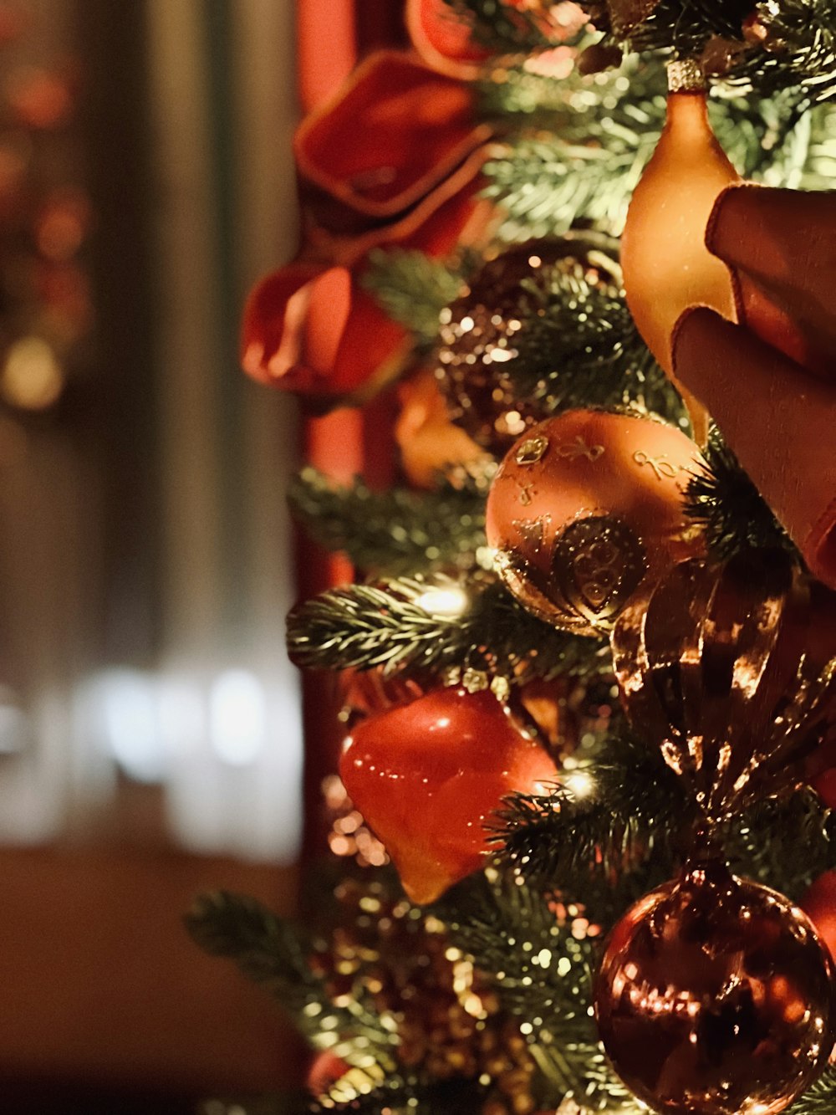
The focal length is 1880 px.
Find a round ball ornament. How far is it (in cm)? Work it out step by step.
Pixel: (588, 515)
Edge pixels: (527, 606), (654, 421)
Size in the image = √((654 − 527)² + (606 − 421)²) = 224 px
True size ≈ 8.0 cm
Distance from the camera = focal length × true size ÷ size in the image = 1880 × 8.0 ÷ 224 = 67.1 cm
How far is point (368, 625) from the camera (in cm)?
73.8
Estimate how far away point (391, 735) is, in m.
0.731
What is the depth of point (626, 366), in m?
0.735
